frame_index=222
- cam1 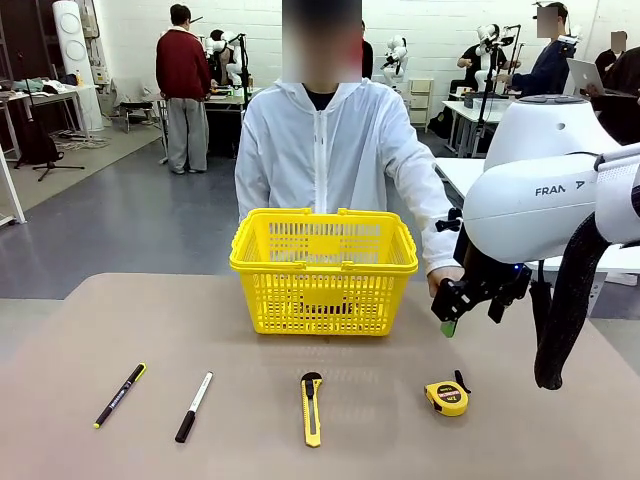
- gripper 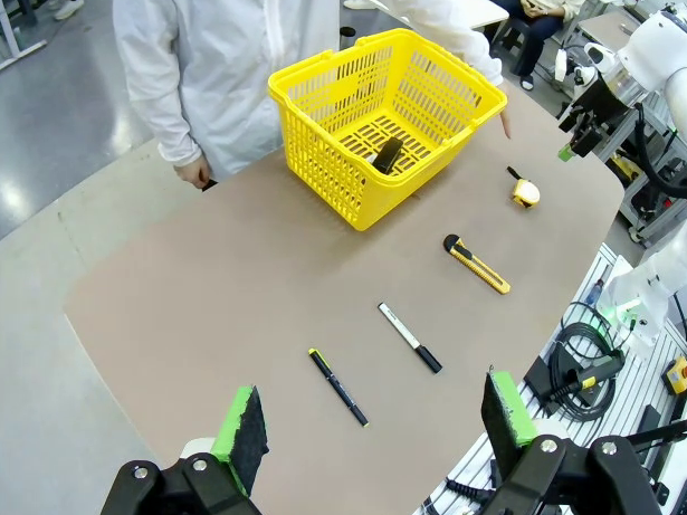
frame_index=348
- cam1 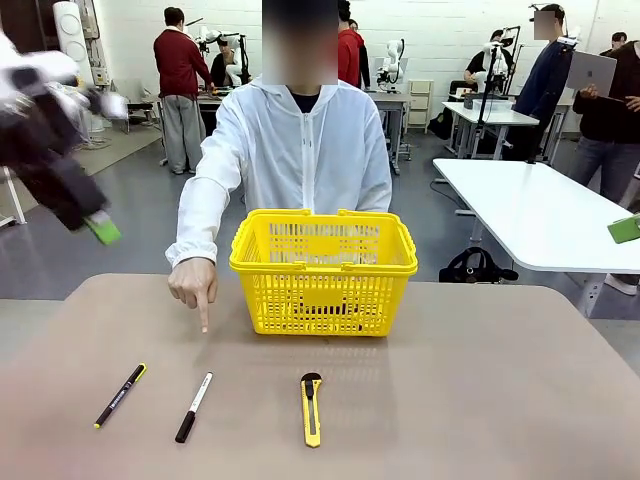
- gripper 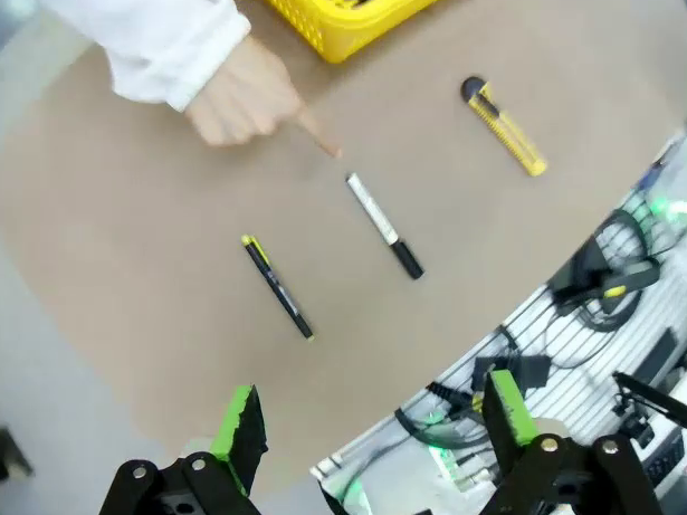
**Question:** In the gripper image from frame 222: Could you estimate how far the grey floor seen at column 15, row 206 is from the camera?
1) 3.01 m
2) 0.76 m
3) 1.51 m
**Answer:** 3

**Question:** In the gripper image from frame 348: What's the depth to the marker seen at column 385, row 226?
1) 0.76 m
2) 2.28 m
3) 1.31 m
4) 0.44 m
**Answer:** 4

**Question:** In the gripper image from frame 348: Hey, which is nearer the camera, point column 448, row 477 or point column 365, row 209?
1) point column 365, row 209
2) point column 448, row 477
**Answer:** 1

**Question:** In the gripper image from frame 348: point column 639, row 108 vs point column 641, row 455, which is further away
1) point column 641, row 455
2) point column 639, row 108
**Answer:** 1

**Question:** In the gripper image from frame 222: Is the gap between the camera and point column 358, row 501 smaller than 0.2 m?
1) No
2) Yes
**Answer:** 1

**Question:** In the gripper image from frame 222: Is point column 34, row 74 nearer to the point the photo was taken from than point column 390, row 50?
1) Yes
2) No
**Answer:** 2

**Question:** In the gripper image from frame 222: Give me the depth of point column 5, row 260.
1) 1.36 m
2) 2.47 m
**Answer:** 1

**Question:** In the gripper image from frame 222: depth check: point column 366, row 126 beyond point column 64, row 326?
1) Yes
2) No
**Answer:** 2

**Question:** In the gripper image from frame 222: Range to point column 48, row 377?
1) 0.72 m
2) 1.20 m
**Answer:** 2

